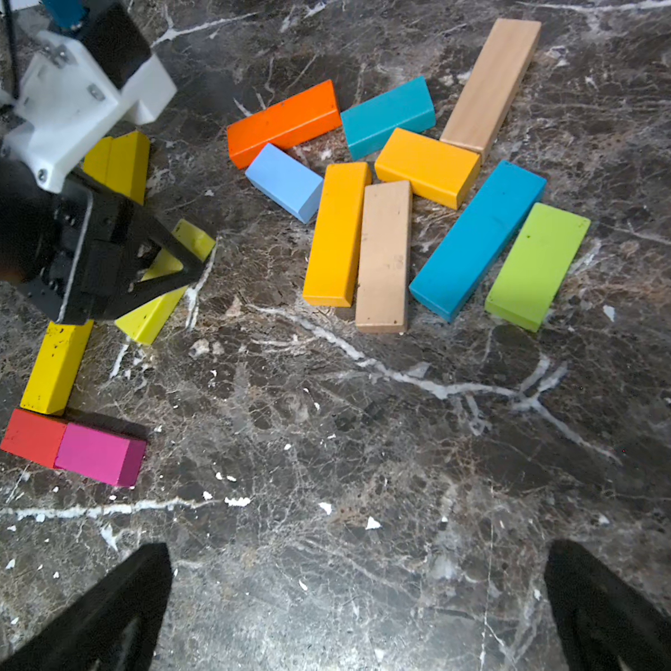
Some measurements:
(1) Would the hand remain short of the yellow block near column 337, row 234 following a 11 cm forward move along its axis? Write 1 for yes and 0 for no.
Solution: 1
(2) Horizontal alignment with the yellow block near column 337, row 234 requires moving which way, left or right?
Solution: left
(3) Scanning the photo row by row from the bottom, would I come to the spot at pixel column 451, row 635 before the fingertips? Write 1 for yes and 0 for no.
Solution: 1
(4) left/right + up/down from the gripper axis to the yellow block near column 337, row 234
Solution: left 1.2 cm and up 3.9 cm
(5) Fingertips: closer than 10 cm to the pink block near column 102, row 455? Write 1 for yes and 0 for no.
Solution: 0
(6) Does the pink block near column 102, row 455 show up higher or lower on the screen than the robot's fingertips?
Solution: higher
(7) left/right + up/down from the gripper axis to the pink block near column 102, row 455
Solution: left 17.0 cm and down 8.8 cm
